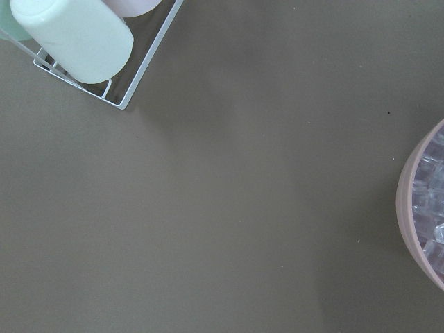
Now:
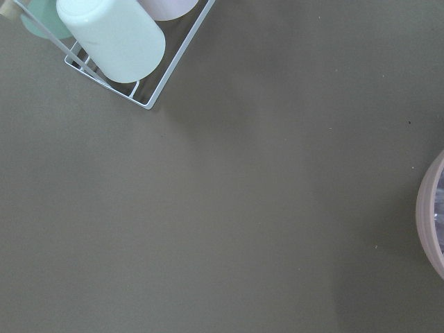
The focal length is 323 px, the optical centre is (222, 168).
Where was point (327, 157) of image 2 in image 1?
[306, 151]
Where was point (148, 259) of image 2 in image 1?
[128, 263]
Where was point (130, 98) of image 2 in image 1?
[103, 98]
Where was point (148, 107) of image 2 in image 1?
[122, 107]
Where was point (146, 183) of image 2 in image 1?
[123, 185]
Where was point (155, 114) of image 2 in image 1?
[129, 114]
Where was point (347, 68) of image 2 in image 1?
[324, 59]
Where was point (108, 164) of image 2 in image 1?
[83, 168]
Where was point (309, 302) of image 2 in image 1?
[292, 299]
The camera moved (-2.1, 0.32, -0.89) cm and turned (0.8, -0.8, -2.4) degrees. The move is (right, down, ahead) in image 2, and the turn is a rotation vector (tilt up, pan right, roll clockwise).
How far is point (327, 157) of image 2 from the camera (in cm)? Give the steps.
Match in image 1: (306, 151)
Lens distortion: small
With the camera's turn undone = (306, 151) rotated by (-0.8, 0.8, 2.4) degrees = (311, 159)
Disparity in x = 311 - 327 = -16 px
Pixels from centre = 311 - 222 = 89 px
Depth = (focal length × move right - pixels from centre × move ahead) / disparity = (323 × (-2.1) - 89 × (-0.89)) / (-16) = (-678.3 - (-79.21)) / (-16) = -599.09 / (-16) = 37.4 cm
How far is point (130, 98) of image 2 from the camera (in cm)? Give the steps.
Match in image 1: (103, 98)
Lens distortion: small
With the camera's turn undone = (103, 98) rotated by (-0.8, 0.8, 2.4) degrees = (111, 98)
Disparity in x = 111 - 130 = -19 px
Pixels from centre = 111 - 222 = -111 px
Depth = (focal length × move right - pixels from centre × move ahead) / disparity = (323 × (-2.1) - (-111) × (-0.89)) / (-19) = (-678.3 - 98.79) / (-19) = -777.09 / (-19) = 40.9 cm
